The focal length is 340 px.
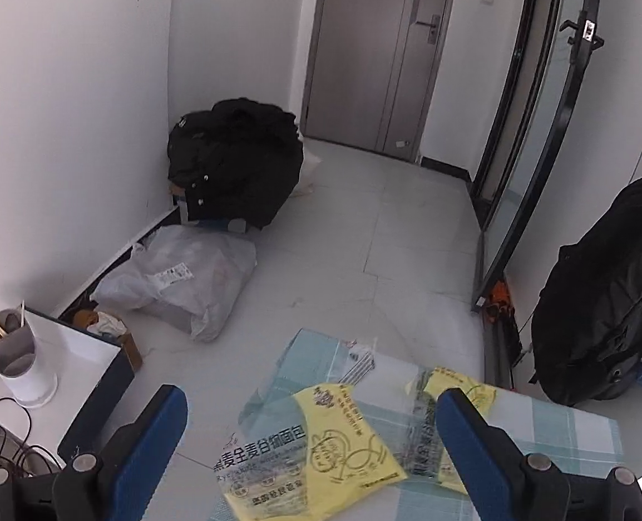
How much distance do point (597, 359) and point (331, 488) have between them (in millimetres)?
467

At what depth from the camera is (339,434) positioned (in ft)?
0.78

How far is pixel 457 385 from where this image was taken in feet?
1.00

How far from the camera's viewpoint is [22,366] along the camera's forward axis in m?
0.42

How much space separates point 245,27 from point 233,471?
1.68m

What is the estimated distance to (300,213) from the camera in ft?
4.72

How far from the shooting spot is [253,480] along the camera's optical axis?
207 millimetres

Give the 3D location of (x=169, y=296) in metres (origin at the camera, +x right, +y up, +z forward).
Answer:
(-0.366, -0.080, 0.769)

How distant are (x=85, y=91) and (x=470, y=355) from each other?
128.5 cm

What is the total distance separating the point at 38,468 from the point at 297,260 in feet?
3.21

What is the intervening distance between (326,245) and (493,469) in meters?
1.21

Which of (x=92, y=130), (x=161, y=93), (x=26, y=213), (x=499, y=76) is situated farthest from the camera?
(x=499, y=76)

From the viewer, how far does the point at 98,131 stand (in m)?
0.71

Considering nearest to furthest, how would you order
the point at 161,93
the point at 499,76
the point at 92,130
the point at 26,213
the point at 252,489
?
the point at 252,489 < the point at 26,213 < the point at 92,130 < the point at 161,93 < the point at 499,76

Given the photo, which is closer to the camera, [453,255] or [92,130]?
[92,130]

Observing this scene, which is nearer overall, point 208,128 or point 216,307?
point 216,307

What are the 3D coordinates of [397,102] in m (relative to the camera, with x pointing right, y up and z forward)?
(0.521, 1.089, 2.126)

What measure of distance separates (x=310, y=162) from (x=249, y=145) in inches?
17.66

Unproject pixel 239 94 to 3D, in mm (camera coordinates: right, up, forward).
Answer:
(-381, 814, 1492)

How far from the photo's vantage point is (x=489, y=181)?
6.203 ft

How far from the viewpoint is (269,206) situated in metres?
1.03

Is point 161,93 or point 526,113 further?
point 526,113

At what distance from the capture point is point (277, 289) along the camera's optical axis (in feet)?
3.41
